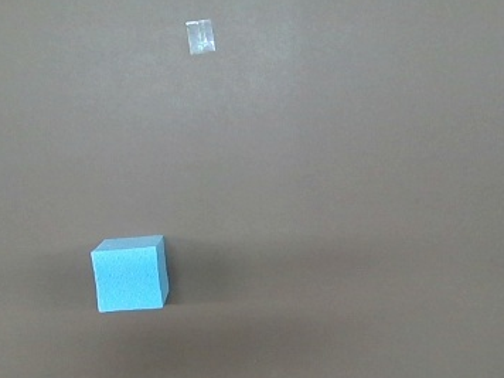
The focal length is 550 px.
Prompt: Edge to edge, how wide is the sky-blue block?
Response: 6.6cm

